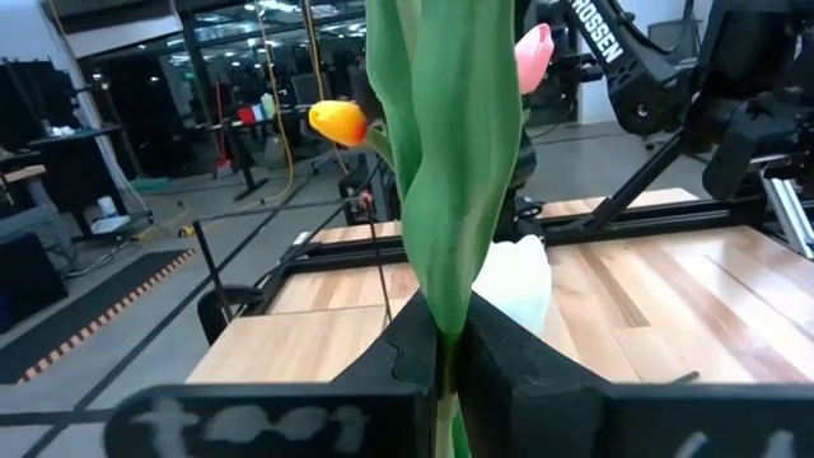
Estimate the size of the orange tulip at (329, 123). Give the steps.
Real span ≈ 4.2 cm
Edges: (309, 123), (366, 123)
Apparent span = 366 − 309 = 57 px
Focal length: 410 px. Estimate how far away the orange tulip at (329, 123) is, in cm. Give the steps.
Distance from the camera = focal length × real span / apparent span = 410 × 4.2 / 57 = 30.2 cm
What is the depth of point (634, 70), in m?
0.43
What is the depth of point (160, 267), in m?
2.93
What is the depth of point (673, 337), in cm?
42.5
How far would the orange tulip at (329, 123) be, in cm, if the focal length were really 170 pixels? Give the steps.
Distance from the camera = focal length × real span / apparent span = 170 × 4.2 / 57 = 12.5 cm
